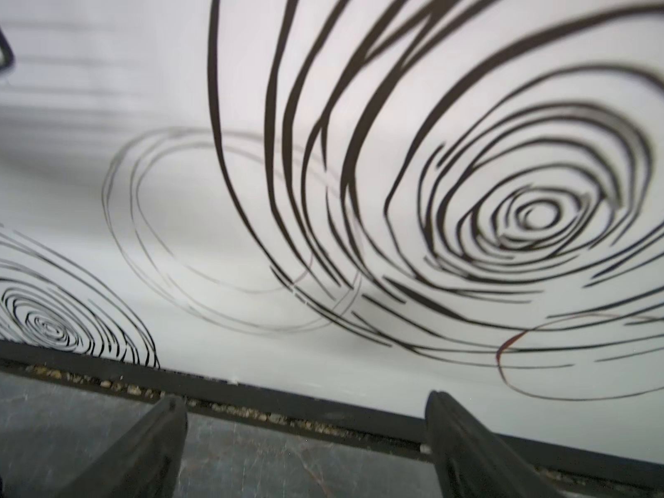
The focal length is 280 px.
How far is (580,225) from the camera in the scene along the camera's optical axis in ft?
0.52

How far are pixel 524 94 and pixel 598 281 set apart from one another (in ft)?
0.40

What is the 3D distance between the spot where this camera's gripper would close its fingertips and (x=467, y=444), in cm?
4.9

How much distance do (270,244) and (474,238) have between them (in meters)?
0.13

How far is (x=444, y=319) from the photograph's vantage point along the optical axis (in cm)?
21.9

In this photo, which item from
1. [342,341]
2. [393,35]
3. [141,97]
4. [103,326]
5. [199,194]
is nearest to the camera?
[393,35]

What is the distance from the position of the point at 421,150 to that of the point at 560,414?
0.29 m

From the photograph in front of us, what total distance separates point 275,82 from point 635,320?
253 mm

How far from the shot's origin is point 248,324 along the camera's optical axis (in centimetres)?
25.9

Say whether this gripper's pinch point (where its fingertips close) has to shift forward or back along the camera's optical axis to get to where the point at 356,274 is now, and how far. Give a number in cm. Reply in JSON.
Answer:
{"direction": "forward", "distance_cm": 10.7}

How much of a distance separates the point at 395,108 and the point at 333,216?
65 mm

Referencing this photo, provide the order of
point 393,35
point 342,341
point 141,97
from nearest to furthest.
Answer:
point 393,35
point 141,97
point 342,341

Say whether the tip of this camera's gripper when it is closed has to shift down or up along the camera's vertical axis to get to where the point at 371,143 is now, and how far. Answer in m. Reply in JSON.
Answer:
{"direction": "up", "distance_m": 0.099}

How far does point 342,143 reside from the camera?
0.462ft

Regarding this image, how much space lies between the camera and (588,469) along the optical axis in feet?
0.97

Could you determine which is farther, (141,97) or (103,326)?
(103,326)

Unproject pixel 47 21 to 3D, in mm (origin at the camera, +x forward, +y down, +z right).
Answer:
(116, -99, -132)

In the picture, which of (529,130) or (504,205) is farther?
(504,205)

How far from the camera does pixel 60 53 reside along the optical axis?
12.4 centimetres

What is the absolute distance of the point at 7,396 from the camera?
0.915 ft

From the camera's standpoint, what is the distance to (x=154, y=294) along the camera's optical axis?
25.0cm

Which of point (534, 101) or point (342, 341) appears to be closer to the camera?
point (534, 101)

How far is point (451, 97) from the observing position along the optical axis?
124 mm

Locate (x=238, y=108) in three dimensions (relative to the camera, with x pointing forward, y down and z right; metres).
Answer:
(0.134, -0.066, -0.047)

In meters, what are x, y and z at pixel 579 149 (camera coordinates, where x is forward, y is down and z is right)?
(0.132, -0.041, 0.106)

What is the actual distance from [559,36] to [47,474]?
46.3cm

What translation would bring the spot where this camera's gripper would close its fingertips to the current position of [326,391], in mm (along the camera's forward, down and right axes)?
(219, 99, 3)
